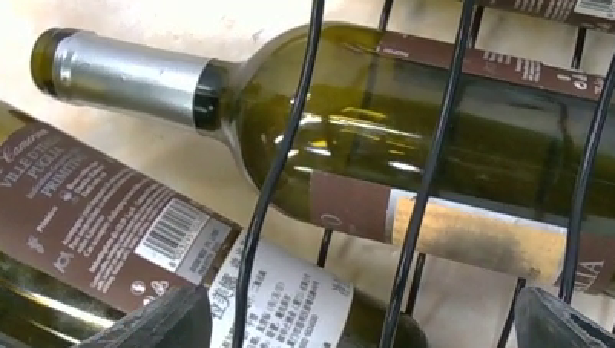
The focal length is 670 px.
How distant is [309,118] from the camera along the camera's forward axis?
0.223m

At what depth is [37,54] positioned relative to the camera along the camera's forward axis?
10.41 inches

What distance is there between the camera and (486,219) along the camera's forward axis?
20.7 centimetres

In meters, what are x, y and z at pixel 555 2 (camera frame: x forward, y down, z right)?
(0.212, -0.056, 0.081)

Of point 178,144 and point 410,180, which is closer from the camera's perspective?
point 410,180

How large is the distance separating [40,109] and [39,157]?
4.55 inches

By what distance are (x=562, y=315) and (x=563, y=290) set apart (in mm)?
80

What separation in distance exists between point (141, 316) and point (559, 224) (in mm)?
135

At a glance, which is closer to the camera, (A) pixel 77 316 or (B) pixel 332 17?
(A) pixel 77 316

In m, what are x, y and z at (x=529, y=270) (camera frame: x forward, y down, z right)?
(0.212, 0.032, 0.074)

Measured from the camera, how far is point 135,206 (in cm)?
22.3

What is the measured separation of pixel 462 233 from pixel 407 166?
0.028 meters

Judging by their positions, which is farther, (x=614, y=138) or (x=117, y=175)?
(x=117, y=175)

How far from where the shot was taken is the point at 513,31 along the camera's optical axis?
28.1 centimetres

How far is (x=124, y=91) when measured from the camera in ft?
0.845

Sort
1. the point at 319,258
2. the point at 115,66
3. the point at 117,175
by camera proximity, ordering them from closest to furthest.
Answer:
the point at 117,175 < the point at 115,66 < the point at 319,258

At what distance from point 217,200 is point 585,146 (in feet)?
0.555

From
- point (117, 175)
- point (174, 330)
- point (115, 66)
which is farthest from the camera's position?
point (115, 66)

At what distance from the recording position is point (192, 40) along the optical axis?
0.316 meters

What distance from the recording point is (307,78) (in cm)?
19.2

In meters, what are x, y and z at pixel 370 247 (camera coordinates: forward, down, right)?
(0.292, 0.033, 0.028)

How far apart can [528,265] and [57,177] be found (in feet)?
0.513

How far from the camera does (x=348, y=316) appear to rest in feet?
0.728
